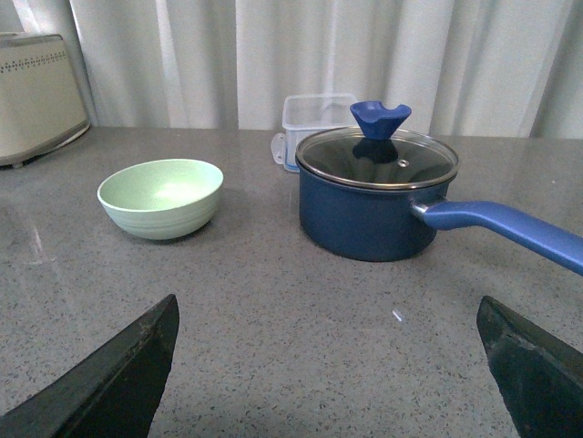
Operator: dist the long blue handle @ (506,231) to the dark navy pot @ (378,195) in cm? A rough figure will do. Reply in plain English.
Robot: The long blue handle @ (506,231) and the dark navy pot @ (378,195) sit about 10 centimetres from each other.
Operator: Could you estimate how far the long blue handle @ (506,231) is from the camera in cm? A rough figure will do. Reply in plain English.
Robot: Measured from the camera, the long blue handle @ (506,231) is 25 centimetres away.
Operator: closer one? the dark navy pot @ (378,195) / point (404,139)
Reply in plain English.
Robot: Of the dark navy pot @ (378,195) and point (404,139), the shallower in depth is the dark navy pot @ (378,195).
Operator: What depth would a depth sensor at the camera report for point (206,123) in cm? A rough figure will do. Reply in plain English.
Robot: From the lens, point (206,123) is about 75 centimetres away.
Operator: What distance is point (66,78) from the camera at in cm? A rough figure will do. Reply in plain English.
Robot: In this image, the depth of point (66,78) is roughly 66 centimetres.
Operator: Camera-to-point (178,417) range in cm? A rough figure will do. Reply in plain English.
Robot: Seen from the camera, point (178,417) lies at a depth of 23 centimetres.
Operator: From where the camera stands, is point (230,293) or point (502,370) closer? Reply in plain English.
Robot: Between point (230,293) and point (502,370), the one closer to the camera is point (502,370).
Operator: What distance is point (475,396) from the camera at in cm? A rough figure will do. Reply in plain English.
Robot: Relative to the camera, point (475,396) sits at a depth of 24 centimetres.
